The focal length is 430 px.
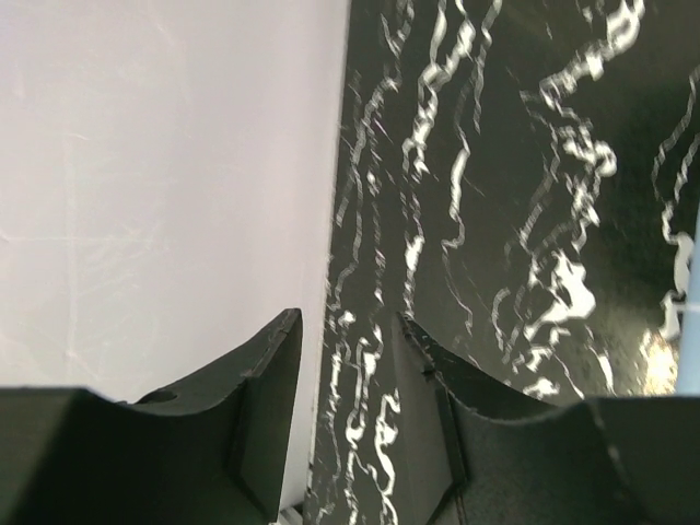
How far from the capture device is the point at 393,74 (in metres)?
0.36

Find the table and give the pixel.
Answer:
[492,220]

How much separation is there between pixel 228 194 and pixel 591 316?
32.8 cm

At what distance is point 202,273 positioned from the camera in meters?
0.41

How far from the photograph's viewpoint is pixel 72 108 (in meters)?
0.33

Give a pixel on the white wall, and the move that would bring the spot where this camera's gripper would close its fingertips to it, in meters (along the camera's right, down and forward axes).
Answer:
(164, 164), offset (-0.164, -0.110, 0.228)

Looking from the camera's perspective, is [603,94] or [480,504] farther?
[603,94]

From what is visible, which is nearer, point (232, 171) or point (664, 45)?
point (664, 45)

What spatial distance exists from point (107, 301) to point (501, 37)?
37.1 cm

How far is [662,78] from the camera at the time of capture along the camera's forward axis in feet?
0.71

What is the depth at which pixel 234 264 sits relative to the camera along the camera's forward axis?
0.43 meters

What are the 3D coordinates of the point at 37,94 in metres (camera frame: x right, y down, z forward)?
(-0.232, -0.127, 0.312)

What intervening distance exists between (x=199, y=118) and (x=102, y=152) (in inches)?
3.51

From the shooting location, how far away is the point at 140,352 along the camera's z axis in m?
0.39

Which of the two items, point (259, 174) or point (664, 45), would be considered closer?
point (664, 45)

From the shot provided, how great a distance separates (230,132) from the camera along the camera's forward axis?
410 millimetres

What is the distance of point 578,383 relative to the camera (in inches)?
9.77

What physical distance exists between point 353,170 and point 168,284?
203 millimetres

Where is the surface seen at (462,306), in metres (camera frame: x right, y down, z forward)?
(0.080, 0.029, 0.309)
